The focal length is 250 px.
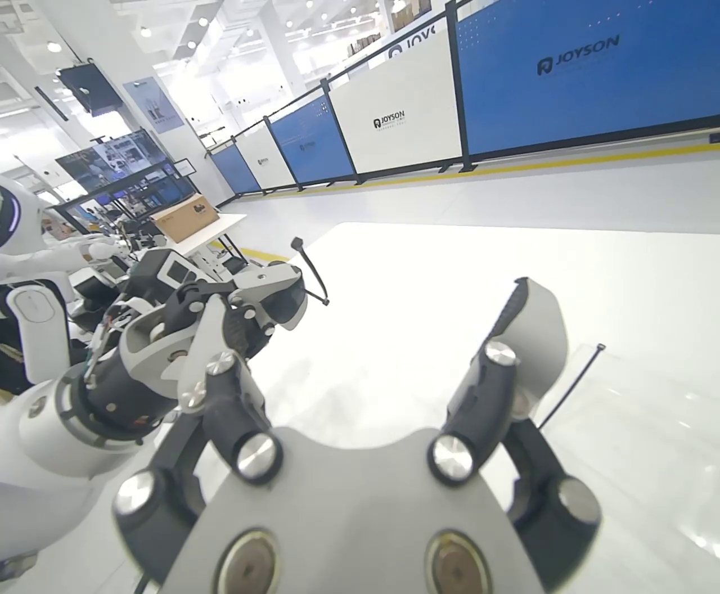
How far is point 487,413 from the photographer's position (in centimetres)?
6.7

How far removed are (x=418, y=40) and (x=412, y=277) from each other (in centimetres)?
236.4

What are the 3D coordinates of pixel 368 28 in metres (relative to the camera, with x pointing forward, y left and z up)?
(3.683, 0.104, 3.689)

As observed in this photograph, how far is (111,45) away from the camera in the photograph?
2.90 metres

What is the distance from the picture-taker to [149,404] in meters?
0.17

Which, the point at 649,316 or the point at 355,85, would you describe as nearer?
the point at 649,316

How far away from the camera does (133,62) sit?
308.6cm

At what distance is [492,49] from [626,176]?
114.7 cm

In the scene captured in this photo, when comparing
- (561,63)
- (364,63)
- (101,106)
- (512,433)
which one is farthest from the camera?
(101,106)

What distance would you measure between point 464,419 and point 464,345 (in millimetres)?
252

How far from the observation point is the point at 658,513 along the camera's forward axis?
0.524 feet

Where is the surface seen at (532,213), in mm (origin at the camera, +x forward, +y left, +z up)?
(1451, -912, 382)

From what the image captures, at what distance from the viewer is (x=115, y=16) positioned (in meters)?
2.87

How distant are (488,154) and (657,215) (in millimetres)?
1236

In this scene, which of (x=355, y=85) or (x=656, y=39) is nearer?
(x=656, y=39)

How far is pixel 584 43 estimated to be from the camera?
4.543ft

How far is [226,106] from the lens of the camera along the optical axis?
420.4 centimetres

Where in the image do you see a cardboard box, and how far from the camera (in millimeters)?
[185,215], 1448 millimeters
